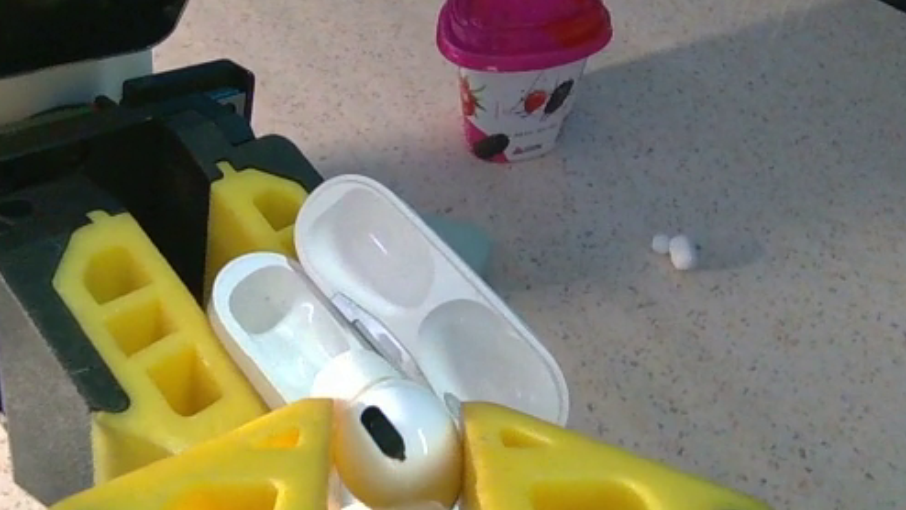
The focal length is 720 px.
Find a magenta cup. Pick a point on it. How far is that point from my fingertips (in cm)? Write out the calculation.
Where the fingertips would meet: pixel (400, 439), depth ≈ 9.3 cm
Magenta cup: pixel (523, 22), depth ≈ 40.4 cm
Forward = object depth - fingertip depth = 40.4 - 9.3 = 31.1 cm
Right of the fingertips ≈ 7.4 cm
Down from the fingertips ≈ -11.9 cm
Total distance = sqrt(forward^2 + right^2 + down^2) = sqrt(31.1^2 + 7.4^2 + (-11.9)^2) = 34.1 cm
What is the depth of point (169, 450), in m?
0.109
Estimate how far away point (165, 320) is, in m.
0.124
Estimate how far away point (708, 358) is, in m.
0.371
